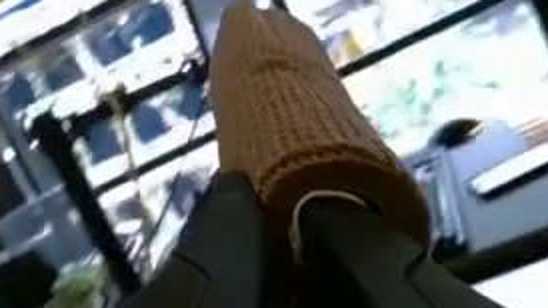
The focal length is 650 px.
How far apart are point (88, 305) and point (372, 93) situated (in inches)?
77.42

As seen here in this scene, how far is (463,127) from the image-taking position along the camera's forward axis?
1506mm

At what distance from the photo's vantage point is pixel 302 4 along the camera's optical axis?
329.9 cm

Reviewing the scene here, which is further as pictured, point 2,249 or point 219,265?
point 2,249

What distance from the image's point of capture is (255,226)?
8.5cm

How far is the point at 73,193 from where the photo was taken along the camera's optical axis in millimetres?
1110

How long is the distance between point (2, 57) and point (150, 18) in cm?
82.8

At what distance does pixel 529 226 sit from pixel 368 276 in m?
0.993

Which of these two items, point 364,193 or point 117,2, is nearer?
point 364,193

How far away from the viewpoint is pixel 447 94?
3405mm

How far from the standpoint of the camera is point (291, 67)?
0.130 metres

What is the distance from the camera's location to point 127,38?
3.271 meters

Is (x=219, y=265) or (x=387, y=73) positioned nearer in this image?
(x=219, y=265)

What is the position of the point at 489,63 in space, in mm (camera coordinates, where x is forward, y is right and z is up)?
(3386, 1085, 471)

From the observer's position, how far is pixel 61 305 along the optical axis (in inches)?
78.88

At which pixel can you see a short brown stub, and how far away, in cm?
(288, 107), 11.4 cm

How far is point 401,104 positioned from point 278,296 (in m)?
3.390

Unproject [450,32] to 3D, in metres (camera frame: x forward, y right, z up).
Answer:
(3.350, 0.890, 0.622)
